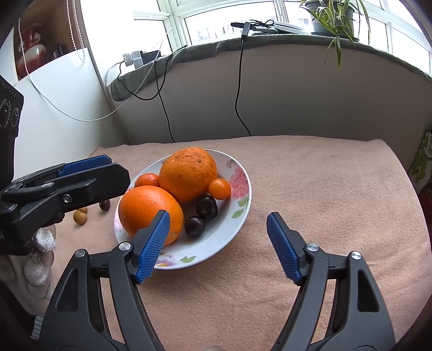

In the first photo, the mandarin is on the left.
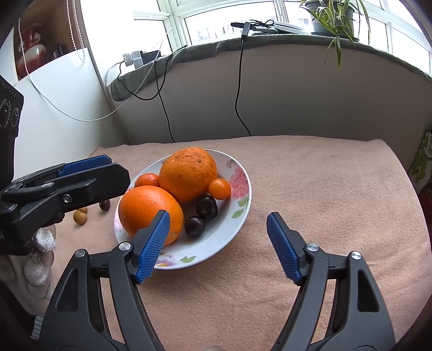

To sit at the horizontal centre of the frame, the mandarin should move right.
